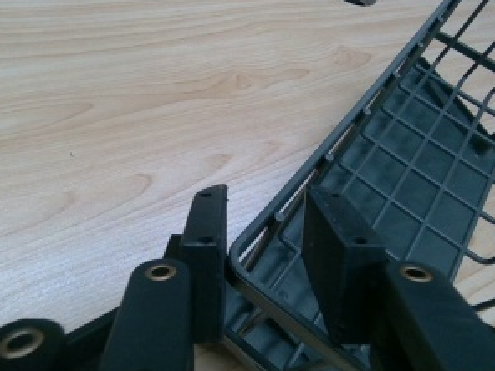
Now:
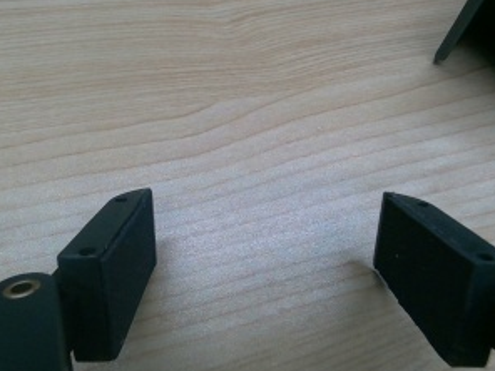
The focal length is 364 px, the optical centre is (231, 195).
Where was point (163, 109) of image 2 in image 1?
out of view
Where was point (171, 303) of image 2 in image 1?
out of view
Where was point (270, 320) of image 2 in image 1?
out of view
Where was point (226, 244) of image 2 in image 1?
out of view
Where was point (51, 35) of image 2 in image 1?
out of view
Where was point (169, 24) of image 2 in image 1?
out of view
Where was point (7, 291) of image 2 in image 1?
on the gripper
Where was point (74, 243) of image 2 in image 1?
on the gripper
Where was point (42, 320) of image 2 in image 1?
on the gripper
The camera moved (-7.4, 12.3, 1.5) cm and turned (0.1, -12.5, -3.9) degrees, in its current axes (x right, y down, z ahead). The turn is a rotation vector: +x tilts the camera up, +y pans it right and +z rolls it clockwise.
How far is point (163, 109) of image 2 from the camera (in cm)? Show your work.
In image 1: out of view, so can't triangulate
Depth by eye ≈ 13.9 cm
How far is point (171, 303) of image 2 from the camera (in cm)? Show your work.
In image 1: out of view, so can't triangulate
Depth by eye ≈ 10.5 cm
